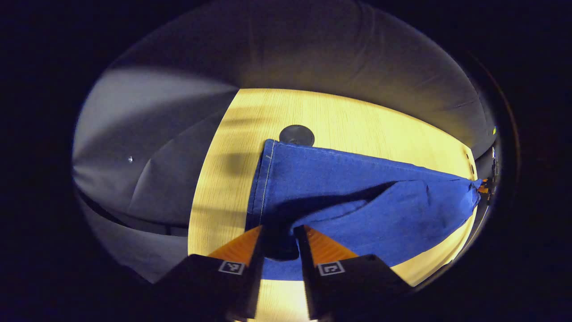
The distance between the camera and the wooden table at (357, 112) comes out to 26.5 centimetres.
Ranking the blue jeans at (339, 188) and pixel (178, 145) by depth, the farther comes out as pixel (178, 145).
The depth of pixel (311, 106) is 26.6 centimetres.
